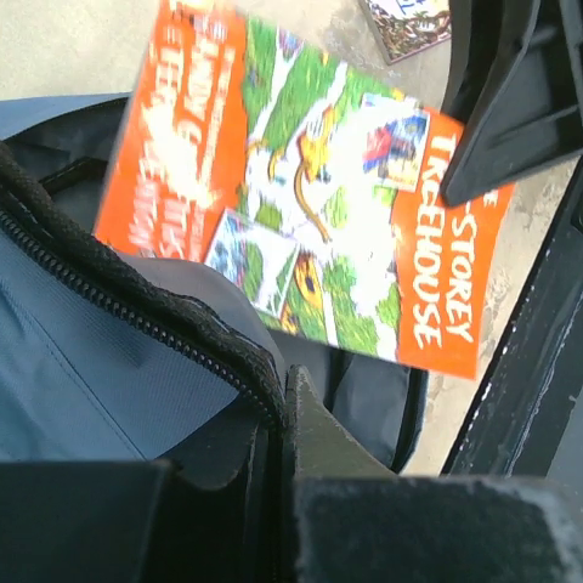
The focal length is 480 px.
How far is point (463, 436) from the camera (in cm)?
43.6
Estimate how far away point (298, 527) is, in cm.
3.2
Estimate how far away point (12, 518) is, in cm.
3.1
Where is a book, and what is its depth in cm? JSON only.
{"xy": [270, 164], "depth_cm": 21.3}
